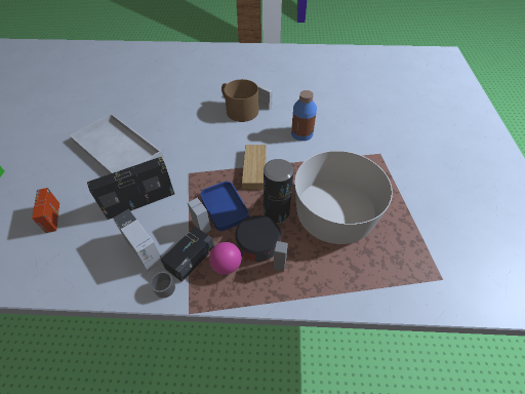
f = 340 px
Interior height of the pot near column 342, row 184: 80 millimeters
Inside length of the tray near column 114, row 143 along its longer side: 200 millimeters
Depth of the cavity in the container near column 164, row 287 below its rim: 26 millimeters
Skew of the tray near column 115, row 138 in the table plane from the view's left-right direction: 42 deg
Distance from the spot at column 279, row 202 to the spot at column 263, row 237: 70 millimeters
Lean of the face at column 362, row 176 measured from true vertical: 8 deg
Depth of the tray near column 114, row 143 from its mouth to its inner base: 15 millimeters
